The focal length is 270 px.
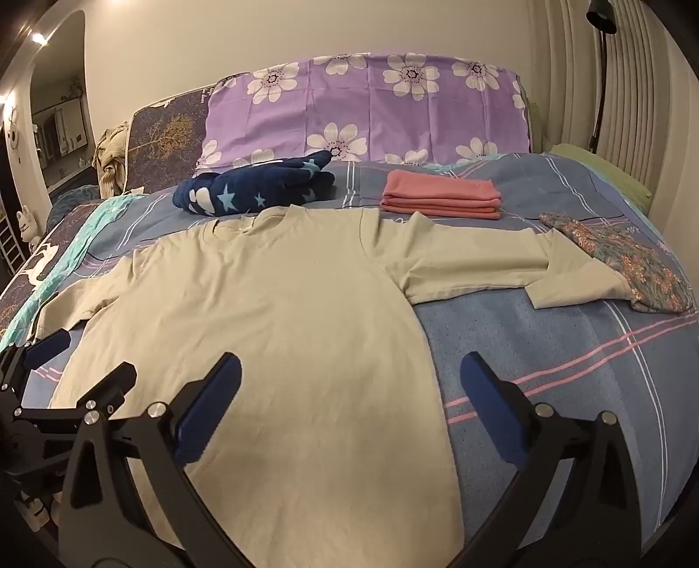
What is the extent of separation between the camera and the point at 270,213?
0.41 metres

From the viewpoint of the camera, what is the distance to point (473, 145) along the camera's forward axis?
0.91m

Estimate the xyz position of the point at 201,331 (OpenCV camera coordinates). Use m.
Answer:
(-0.153, 0.055, 0.242)

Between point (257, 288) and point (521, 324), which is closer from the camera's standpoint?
point (521, 324)

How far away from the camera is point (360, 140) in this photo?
3.038 feet

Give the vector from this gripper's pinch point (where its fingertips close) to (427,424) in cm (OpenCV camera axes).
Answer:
(5.4, 6.7, 3.5)

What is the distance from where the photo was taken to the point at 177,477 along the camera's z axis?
0.129 ft

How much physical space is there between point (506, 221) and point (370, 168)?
42.4 centimetres

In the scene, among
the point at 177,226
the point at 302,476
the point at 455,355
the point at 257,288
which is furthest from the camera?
the point at 177,226

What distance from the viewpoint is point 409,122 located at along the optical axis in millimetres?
907

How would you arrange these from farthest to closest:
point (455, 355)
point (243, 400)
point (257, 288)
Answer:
point (257, 288) > point (455, 355) > point (243, 400)

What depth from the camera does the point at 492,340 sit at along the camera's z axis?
0.699ft

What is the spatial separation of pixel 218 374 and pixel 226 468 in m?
0.12

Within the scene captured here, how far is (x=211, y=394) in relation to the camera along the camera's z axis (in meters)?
0.08

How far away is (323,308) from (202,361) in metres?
0.13

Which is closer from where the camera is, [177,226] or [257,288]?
[257,288]

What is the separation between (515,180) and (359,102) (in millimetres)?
663

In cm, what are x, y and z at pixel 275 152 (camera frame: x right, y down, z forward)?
(-28.7, -48.3, 93.2)

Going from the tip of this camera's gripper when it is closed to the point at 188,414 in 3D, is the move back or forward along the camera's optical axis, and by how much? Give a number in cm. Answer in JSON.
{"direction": "back", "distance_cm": 6.5}

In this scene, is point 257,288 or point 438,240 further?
point 438,240

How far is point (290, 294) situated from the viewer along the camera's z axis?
0.929 ft

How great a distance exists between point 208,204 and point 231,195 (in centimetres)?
8.1

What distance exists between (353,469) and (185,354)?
7.22 inches

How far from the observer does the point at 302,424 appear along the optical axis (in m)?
0.17

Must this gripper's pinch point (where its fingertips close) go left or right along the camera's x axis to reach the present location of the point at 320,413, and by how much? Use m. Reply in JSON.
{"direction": "left", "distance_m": 0.023}

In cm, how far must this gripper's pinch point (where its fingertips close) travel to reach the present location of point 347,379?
8.3

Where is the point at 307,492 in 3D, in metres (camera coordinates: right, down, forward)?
(-0.027, 0.138, 0.131)
